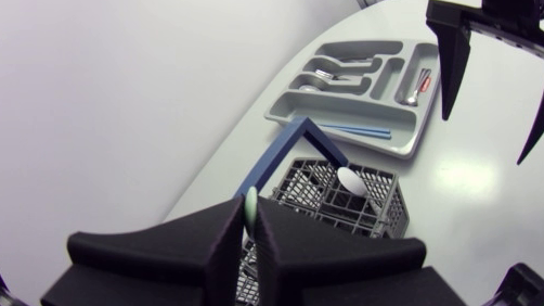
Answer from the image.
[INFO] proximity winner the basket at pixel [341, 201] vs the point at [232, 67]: basket at pixel [341, 201]
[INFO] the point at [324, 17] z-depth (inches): 36.7
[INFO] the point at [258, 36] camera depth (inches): 30.2
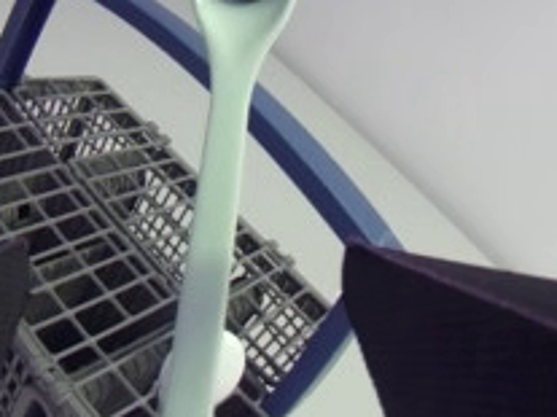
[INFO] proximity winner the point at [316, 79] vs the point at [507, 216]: point at [507, 216]
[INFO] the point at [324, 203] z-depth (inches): 8.0
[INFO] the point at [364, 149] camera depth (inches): 30.1
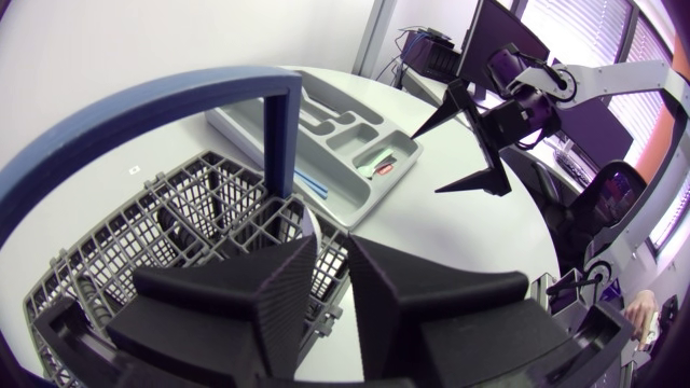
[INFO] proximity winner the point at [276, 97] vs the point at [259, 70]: point at [259, 70]
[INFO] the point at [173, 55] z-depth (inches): 17.8
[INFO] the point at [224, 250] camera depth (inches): 4.9
